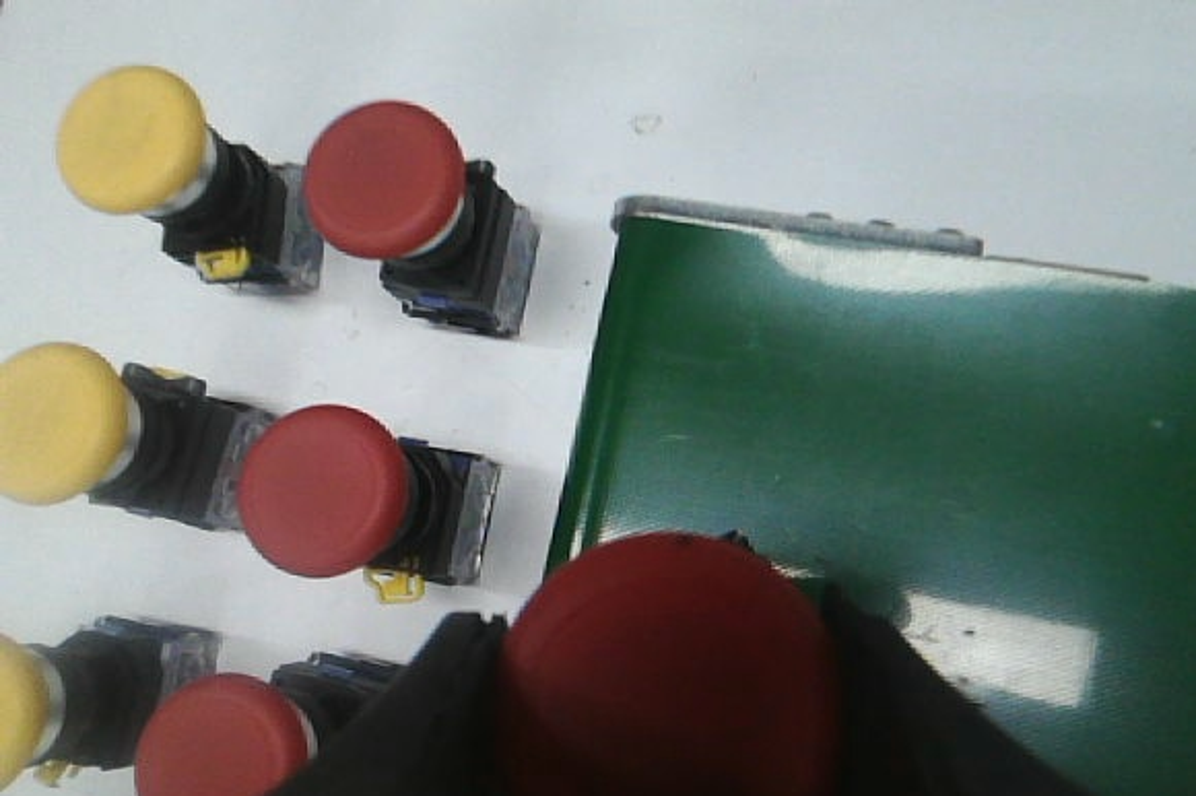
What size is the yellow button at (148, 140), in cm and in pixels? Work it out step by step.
Physical span ≈ 3.7 cm
Opposite edges: (58, 140), (207, 140)
Apparent span = 207 − 58 = 149 px
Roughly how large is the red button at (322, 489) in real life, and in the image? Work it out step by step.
Physical span ≈ 3.7 cm
Opposite edges: (322, 407), (322, 576)
Apparent span = 576 − 407 = 169 px
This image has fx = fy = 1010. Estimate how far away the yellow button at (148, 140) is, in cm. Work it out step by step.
Depth = focal length × physical span ÷ apparent span = 1010 × 3.7 ÷ 149 = 25.1 cm
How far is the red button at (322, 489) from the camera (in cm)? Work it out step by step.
Depth = focal length × physical span ÷ apparent span = 1010 × 3.7 ÷ 169 = 22.1 cm
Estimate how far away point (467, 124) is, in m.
0.311
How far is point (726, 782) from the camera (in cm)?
10.3
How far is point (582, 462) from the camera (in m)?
0.219
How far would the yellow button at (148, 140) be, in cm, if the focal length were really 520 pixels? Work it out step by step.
Depth = focal length × physical span ÷ apparent span = 520 × 3.7 ÷ 149 = 12.9 cm
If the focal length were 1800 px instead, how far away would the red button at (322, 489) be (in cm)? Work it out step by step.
Depth = focal length × physical span ÷ apparent span = 1800 × 3.7 ÷ 169 = 39.4 cm
